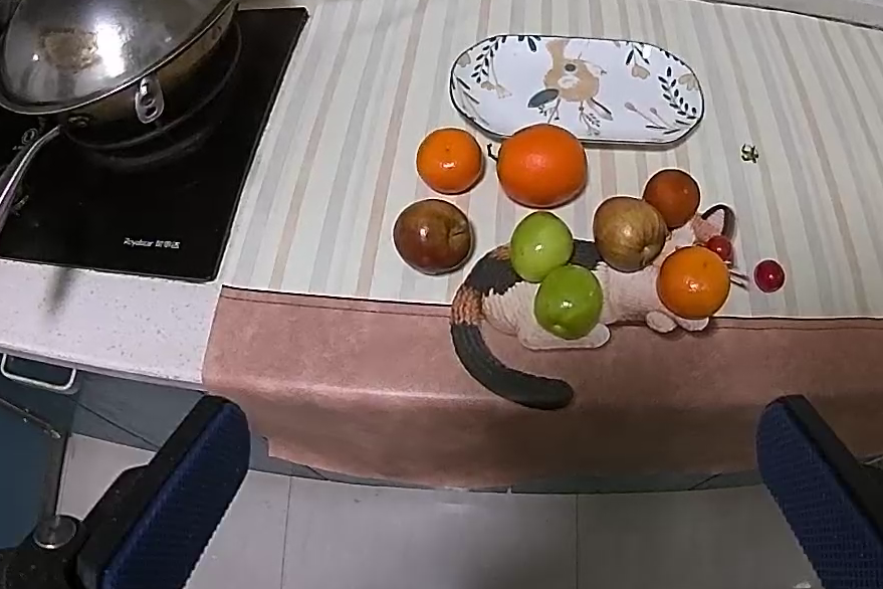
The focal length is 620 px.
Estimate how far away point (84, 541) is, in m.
0.066
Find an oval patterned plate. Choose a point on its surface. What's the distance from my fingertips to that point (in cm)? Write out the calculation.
Where the fingertips would meet: pixel (500, 378), depth ≈ 13.1 cm
Oval patterned plate: pixel (659, 116), depth ≈ 66.2 cm
Ahead = object depth − fingertip depth = 66.2 − 13.1 = 53.1 cm
Right of the fingertips ≈ 17.5 cm
Down from the fingertips ≈ -14.8 cm
Straight-line distance = √(ahead² + right² + down²) = √(53.1² + 17.5² + (-14.8)²) = 57.8 cm
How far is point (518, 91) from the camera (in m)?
0.675
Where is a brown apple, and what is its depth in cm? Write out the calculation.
Pixel: (433, 236)
Edges: (405, 208), (462, 266)
Size in the image = √((462 − 405)² + (266 − 208)²) = 81 px
Physical size ≈ 7.0 cm
Depth = focal length × physical size ÷ size in the image = 620 × 7.0 ÷ 81 = 53.6 cm
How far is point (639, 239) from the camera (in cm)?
52.4
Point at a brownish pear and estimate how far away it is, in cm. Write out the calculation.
Pixel: (629, 233)
Edges: (593, 234), (668, 234)
Size in the image = 668 − 593 = 75 px
Physical size ≈ 6.7 cm
Depth = focal length × physical size ÷ size in the image = 620 × 6.7 ÷ 75 = 55.4 cm
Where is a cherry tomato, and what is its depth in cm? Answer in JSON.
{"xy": [769, 276], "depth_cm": 54.4}
